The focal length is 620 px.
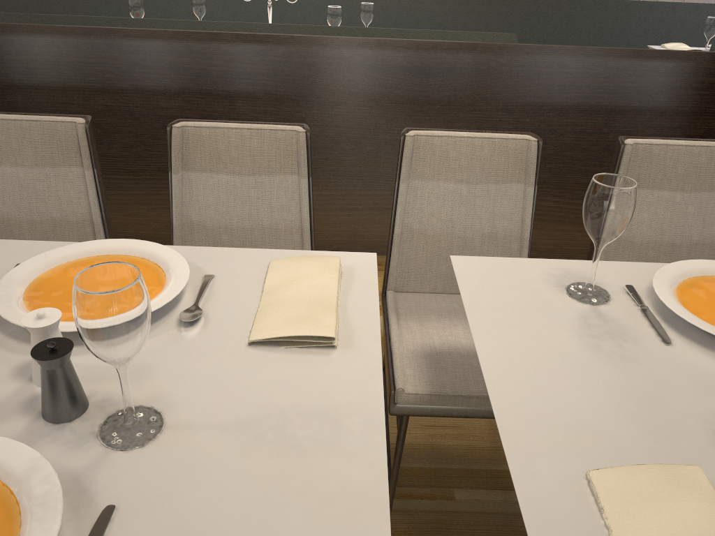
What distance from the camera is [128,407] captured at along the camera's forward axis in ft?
2.61

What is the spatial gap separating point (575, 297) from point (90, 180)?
4.01ft

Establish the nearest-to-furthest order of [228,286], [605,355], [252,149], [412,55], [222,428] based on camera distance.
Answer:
[222,428] → [605,355] → [228,286] → [252,149] → [412,55]

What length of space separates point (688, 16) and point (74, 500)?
506cm

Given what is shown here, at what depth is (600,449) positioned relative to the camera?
81cm

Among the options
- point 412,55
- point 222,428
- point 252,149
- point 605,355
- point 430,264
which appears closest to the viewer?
point 222,428

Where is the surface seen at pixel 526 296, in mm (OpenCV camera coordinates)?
(315, 101, 1157)

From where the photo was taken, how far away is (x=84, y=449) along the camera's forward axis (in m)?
0.78

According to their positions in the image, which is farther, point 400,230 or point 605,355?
point 400,230

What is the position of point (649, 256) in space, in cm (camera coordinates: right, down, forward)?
(80, 4, 169)

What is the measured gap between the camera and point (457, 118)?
2.63 meters

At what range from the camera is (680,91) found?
8.43ft

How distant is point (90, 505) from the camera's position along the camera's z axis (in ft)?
2.31

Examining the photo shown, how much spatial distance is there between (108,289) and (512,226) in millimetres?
1165

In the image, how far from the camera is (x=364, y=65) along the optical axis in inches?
99.5

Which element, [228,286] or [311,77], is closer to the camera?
[228,286]

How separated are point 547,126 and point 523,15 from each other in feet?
7.30

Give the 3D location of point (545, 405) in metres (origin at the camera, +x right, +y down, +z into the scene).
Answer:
(0.27, 0.23, 0.89)

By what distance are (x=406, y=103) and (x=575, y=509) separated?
6.81ft

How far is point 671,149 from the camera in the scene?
5.24 ft

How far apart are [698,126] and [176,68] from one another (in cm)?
221

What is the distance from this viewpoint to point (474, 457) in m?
1.81

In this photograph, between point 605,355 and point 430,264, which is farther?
point 430,264
